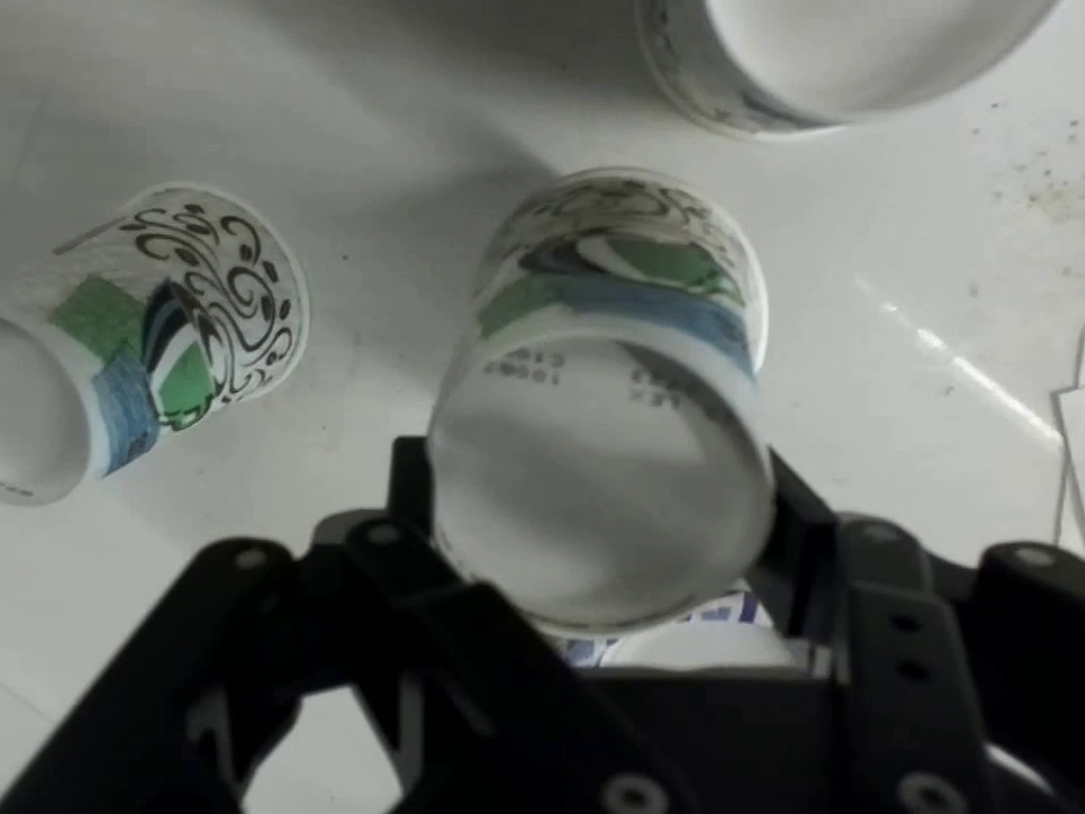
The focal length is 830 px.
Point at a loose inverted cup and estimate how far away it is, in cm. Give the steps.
Location: (112, 344)
Edges: (53, 255), (165, 433)
Apparent size = √((165 − 53)² + (433 − 255)²) = 210 px
Real size ≈ 6.0 cm
Depth = focal length × real size ÷ apparent size = 830 × 6.0 ÷ 210 = 23.7 cm
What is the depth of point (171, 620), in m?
0.102
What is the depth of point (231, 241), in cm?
28.3
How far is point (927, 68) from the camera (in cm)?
14.4
